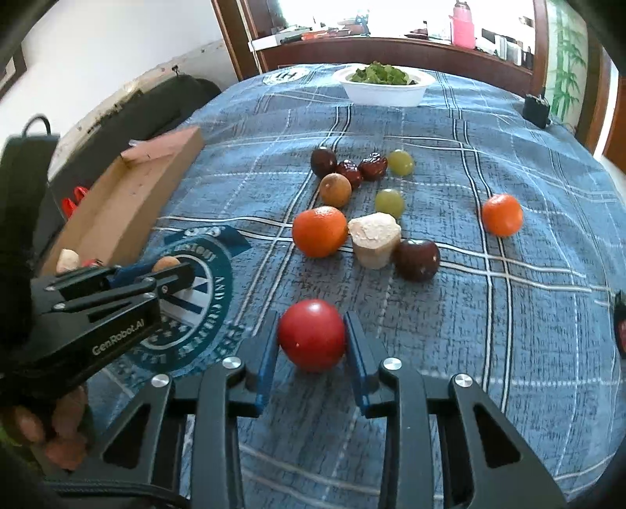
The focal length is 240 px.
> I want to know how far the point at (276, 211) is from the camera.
Roughly 19.5 cm.
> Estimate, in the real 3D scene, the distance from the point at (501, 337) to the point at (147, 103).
Roughly 143.9 cm.
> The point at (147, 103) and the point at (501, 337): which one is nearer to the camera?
The point at (501, 337).
